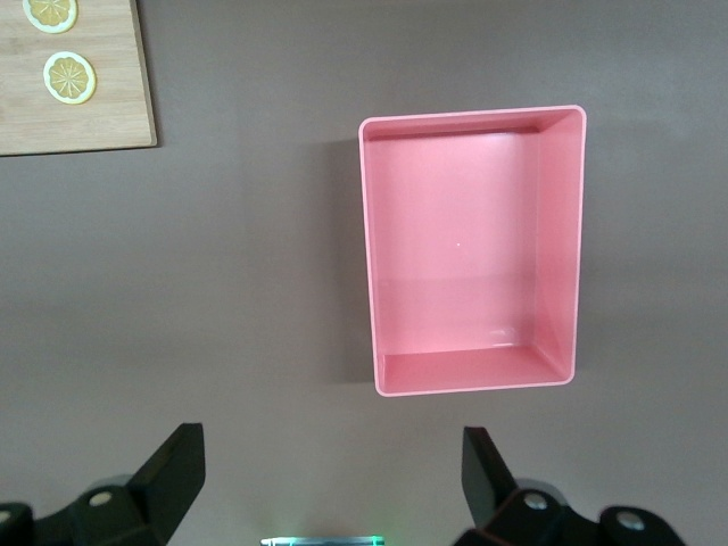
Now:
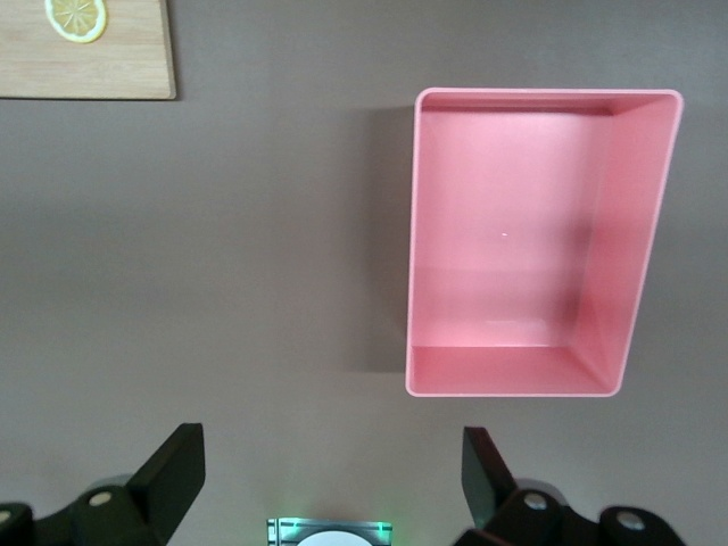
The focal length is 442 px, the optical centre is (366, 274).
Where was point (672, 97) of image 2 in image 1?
[578, 111]
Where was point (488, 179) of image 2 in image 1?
[437, 196]
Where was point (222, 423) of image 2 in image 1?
[212, 444]
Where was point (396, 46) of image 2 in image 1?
[344, 87]
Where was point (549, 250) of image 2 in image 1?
[501, 256]
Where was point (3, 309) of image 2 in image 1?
[5, 346]
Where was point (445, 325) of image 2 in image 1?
[413, 333]
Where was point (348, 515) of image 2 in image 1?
[341, 531]
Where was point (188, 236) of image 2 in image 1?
[172, 266]
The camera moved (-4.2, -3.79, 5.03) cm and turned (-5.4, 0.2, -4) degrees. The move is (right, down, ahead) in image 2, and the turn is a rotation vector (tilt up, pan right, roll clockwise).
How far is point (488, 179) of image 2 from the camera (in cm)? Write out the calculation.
Match in image 1: (437, 196)
Lens distortion: small
Without the rotation = (437, 196) rotated by (5.4, -0.2, 4) degrees = (444, 158)
Shift in x = 444 - 488 = -44 px
Pixels from centre = 444 - 366 = 78 px
Depth = (focal length * move right - pixels from centre * move ahead) / shift = (442 * (-4.2) - 78 * 5.03) / (-44) = (-1856.4 - 392.34) / (-44) = -2248.74 / (-44) = 51.1 cm
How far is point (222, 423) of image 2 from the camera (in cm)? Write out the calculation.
Match in image 1: (212, 444)
Lens distortion: small
Without the rotation = (212, 444) rotated by (5.4, -0.2, 4) degrees = (205, 387)
Shift in y = 387 - 423 = -36 px
Pixels from centre = 387 - 274 = 113 px
Depth = (focal length * move down - pixels from centre * move ahead) / shift = (442 * (-3.79) - 113 * 5.03) / (-36) = (-1675.18 - 568.39) / (-36) = -2243.57 / (-36) = 62.3 cm
